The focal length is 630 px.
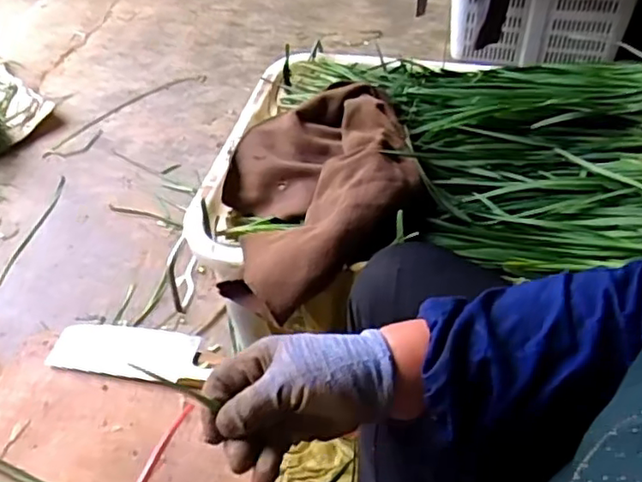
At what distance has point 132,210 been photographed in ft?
4.367

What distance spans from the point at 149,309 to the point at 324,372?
78.9 cm

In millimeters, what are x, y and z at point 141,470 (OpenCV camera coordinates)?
(-190, 243, 669)

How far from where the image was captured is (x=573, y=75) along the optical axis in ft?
3.016

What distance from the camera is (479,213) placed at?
2.582ft

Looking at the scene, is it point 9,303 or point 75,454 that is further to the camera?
point 9,303

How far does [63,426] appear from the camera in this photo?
0.709m

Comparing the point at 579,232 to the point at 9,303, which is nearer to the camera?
the point at 579,232

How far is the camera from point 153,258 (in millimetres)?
1226

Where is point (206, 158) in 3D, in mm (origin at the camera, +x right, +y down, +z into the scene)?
(-264, -190, 1451)

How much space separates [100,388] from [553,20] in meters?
1.348

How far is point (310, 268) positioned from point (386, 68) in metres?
0.467

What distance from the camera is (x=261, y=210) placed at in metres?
0.840

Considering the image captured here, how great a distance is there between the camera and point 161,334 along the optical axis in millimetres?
787

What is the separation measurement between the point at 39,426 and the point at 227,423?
0.386m

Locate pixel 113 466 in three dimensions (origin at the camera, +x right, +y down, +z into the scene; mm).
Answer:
(-223, 241, 675)

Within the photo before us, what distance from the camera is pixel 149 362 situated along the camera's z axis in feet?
2.451

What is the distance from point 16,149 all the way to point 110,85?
1.007ft

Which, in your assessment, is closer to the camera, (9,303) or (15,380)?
(15,380)

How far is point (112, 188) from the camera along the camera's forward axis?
138.6 cm

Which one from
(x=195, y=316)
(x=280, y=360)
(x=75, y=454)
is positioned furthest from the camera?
(x=195, y=316)

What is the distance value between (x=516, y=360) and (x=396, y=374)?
8.1 centimetres

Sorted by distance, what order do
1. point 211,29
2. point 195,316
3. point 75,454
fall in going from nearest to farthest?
1. point 75,454
2. point 195,316
3. point 211,29
